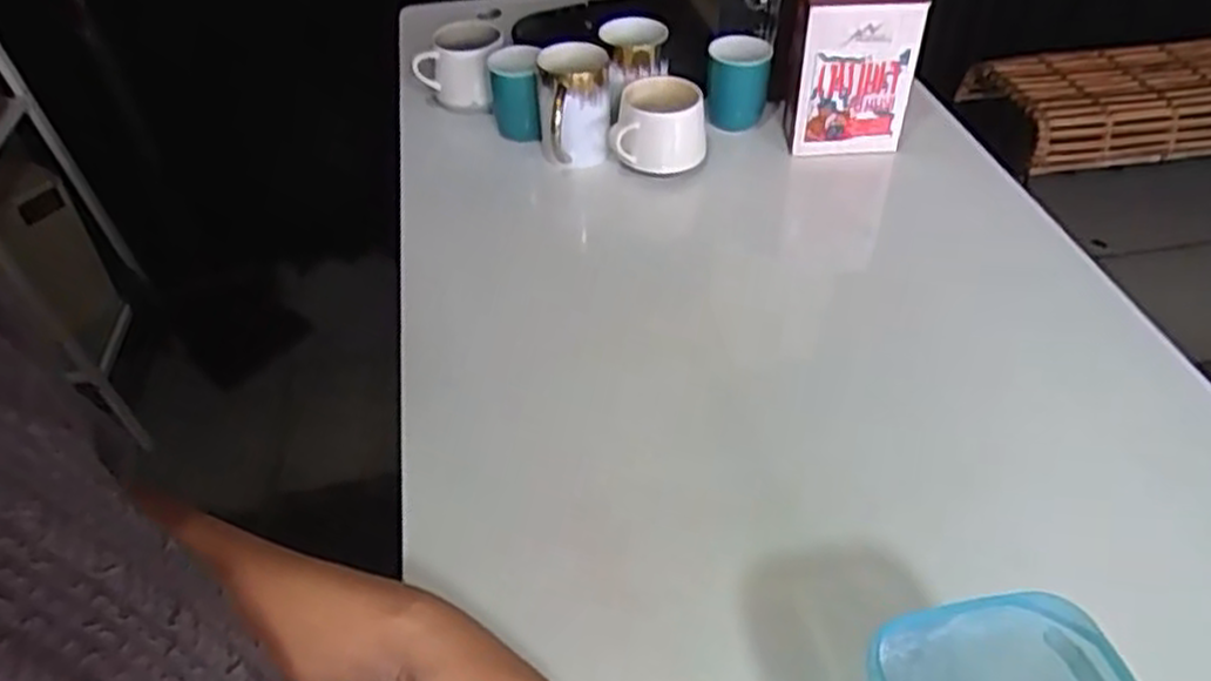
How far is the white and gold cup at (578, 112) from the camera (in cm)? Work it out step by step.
Edge pixels: (572, 41), (576, 168)
Physical size ≈ 13.0 cm
Size in pixels = √((576 − 572)² + (168 − 41)²) = 127 px
Focal length ≈ 870 px
Depth = focal length × physical size / size in pixels = 870 × 13.0 / 127 = 89.1 cm
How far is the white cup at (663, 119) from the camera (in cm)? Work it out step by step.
Edge pixels: (659, 75), (659, 175)
Physical size ≈ 10.0 cm
Size in pixels = 175 − 75 = 100 px
Depth = focal length × physical size / size in pixels = 870 × 10.0 / 100 = 87.0 cm
